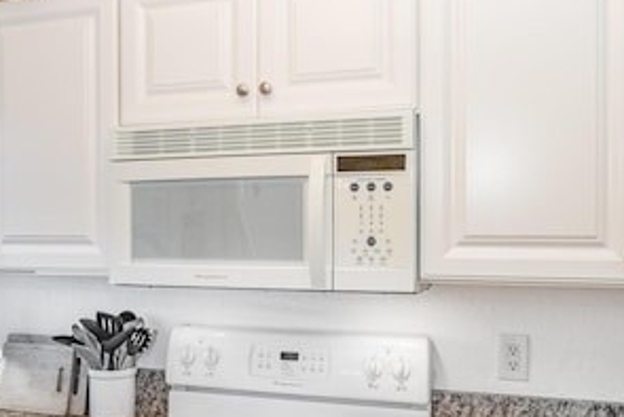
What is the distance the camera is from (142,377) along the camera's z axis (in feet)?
6.51

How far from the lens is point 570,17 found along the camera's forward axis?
1403 millimetres

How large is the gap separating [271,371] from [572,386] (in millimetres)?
826

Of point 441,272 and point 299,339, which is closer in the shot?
point 441,272

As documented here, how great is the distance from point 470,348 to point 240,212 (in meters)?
0.76

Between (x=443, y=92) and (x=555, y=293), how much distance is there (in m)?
0.65

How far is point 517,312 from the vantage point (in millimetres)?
1713

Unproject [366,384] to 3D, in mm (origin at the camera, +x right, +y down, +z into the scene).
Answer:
(151, 489, 1700)

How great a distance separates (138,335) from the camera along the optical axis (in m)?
1.88

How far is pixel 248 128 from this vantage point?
157cm

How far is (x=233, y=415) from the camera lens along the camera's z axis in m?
1.82

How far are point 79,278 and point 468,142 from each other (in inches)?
54.9

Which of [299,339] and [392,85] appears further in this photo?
[299,339]

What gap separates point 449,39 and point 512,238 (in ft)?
1.59

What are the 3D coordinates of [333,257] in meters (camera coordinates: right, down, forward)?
(0.05, 0.12, 1.48)

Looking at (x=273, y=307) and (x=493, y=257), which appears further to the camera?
(x=273, y=307)

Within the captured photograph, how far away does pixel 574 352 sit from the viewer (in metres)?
1.67

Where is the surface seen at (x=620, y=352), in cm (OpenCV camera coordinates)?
(81, 38, 164)

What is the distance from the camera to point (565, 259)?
4.56ft

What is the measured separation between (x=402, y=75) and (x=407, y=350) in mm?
734

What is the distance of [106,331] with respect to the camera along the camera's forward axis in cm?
186
